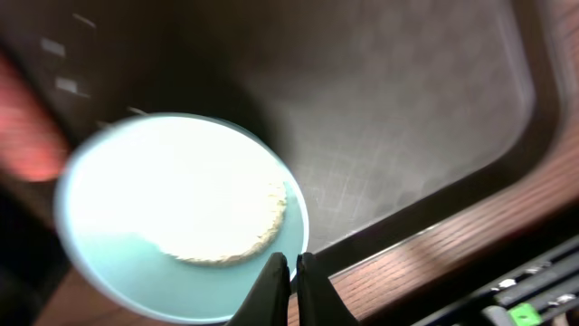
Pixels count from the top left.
Prompt: Depth to the spot at (x=112, y=35), please. Measure in meters. Number only.
Response: 0.154

Prompt: What's the depth to the spot at (x=201, y=33)? Measure in meters. Number only.
Response: 0.155

Prompt: How distant is the small blue cup at pixel (x=137, y=263) from the spot at (x=353, y=85)? Measure in meters. Number only.
Response: 0.165

Prompt: what depth is the small blue cup at pixel (x=137, y=263) at
Measure in meters. Number only.
Response: 0.174

Prompt: Of the two, the spot at (x=496, y=292) and the spot at (x=353, y=85), which one is farther back?
Response: spot at (x=496, y=292)

Prompt: Between the spot at (x=112, y=35) and the spot at (x=496, y=292), how far is it? Measure in meters. Number only.
Response: 0.295

Prompt: Where along the depth axis is the spot at (x=563, y=282), counting from the camera? Measure in meters. Number only.
Response: 0.208

Prompt: The spot at (x=282, y=137) is how far from the camera? Measure in meters. Number only.
Response: 0.177

